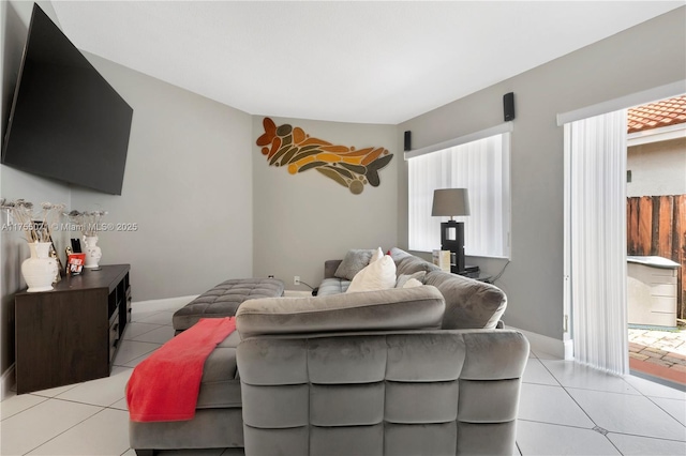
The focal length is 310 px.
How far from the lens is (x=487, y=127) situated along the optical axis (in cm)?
322

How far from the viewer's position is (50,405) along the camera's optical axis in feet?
5.89

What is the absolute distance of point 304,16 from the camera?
7.42 ft

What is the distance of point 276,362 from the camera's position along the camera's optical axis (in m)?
1.18

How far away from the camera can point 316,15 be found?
2244 millimetres

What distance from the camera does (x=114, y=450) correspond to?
145 centimetres

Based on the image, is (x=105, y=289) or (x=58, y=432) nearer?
(x=58, y=432)

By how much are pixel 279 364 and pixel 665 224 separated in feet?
15.0

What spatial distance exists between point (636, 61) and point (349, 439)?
3.08 m

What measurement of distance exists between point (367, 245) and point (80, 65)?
354 cm

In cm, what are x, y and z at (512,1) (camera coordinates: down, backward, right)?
(-152, -204, 114)

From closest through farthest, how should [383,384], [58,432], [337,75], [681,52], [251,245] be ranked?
[383,384] → [58,432] → [681,52] → [337,75] → [251,245]

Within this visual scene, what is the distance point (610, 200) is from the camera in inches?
92.0

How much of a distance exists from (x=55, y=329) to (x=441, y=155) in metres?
3.96

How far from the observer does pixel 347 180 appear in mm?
4473

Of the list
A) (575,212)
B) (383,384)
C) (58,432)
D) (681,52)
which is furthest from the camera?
(575,212)

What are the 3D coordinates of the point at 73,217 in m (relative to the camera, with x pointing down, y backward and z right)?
(-0.10, -3.00, -2.64)

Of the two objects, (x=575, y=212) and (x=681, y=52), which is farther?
(x=575, y=212)

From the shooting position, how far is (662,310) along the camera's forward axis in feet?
10.9

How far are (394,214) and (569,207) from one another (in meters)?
2.27

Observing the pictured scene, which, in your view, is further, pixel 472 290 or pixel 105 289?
pixel 105 289

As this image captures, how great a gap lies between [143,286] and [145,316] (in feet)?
1.13

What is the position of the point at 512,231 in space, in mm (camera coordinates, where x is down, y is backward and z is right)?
(37, -3010, 1674)
